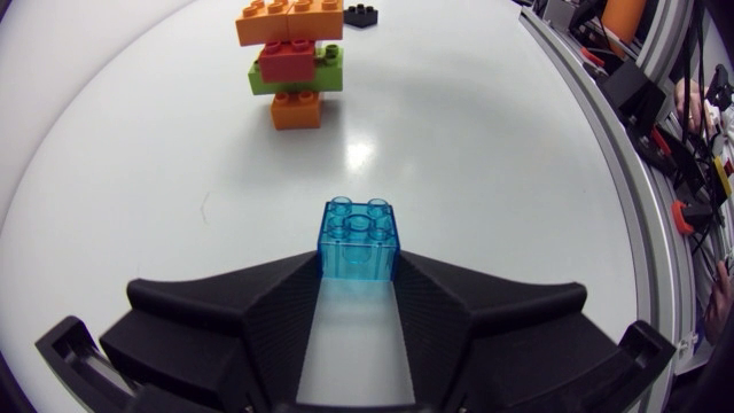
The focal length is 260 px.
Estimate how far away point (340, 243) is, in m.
0.102
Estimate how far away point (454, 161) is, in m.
0.158
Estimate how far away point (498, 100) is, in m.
0.199
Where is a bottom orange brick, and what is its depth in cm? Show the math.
Pixel: (296, 107)
Edge pixels: (294, 93), (296, 128)
Span in pixels = √((296 - 294)² + (128 - 93)²) = 35 px
Physical span ≈ 2.3 cm
Distance from the camera = focal length × physical span / span in pixels = 260 × 2.3 / 35 = 17.1 cm
